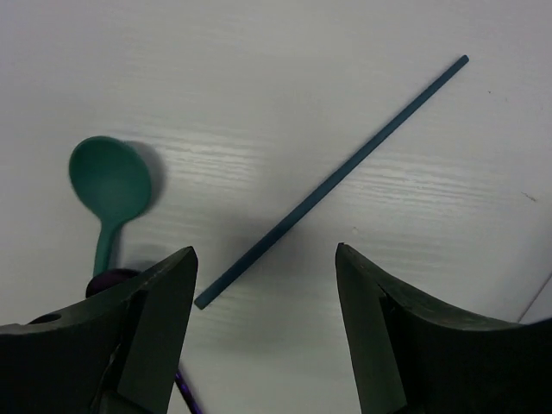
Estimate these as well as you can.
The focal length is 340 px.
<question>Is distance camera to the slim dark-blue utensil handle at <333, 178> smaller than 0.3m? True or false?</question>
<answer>True.</answer>
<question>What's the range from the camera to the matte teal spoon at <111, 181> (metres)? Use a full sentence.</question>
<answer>From where the picture was taken, the matte teal spoon at <111, 181> is about 0.173m away.</answer>
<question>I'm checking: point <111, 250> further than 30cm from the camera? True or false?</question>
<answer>False.</answer>
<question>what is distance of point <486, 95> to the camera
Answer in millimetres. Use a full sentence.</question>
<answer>Measured from the camera, point <486, 95> is 177mm away.</answer>
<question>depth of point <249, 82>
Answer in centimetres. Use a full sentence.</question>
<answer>Measured from the camera, point <249, 82> is 17.7cm away.</answer>
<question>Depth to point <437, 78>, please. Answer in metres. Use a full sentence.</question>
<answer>The z-distance from the camera to point <437, 78> is 0.176m.</answer>
